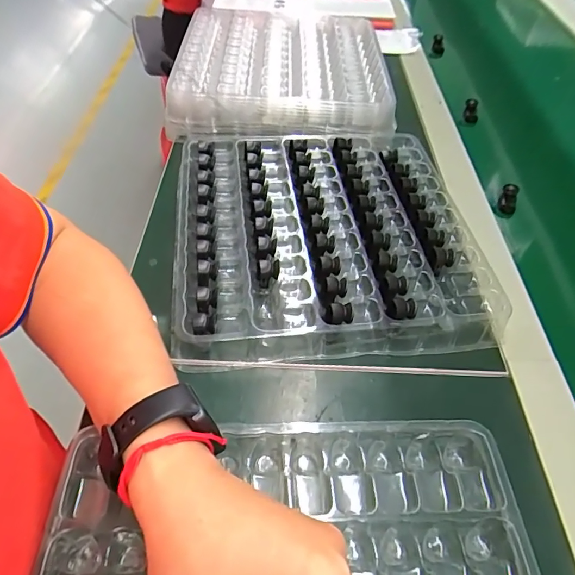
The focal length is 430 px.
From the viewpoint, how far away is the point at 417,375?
12.61 inches

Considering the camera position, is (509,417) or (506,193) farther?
(506,193)

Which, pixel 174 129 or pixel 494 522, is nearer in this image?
pixel 494 522

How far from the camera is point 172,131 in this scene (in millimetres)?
497

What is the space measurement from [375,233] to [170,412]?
23.8 centimetres

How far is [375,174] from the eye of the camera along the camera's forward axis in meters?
0.436

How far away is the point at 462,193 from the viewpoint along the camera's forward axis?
0.444 meters

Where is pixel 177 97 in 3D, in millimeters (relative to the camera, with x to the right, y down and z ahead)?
(-118, -206, 465)

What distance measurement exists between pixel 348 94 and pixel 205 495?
0.445m

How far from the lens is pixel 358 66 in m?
0.534

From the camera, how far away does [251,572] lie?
161 mm

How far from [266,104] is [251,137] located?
38 mm

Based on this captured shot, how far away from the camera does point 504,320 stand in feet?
1.116

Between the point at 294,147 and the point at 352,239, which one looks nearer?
the point at 352,239

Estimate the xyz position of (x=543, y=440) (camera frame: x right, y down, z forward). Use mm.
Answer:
(195, 116, 328)

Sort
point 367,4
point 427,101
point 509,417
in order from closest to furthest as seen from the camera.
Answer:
point 509,417 → point 427,101 → point 367,4

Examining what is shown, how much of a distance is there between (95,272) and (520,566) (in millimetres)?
293

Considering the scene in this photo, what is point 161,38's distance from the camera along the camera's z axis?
1.311 meters

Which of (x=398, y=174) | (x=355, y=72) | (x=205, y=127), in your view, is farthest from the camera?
(x=355, y=72)

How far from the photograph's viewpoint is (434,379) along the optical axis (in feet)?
1.044

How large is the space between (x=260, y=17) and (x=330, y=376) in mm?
534

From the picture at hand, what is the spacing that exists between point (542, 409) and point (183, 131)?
0.440m

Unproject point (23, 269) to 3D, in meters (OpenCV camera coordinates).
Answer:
(-0.152, -0.010, 0.248)
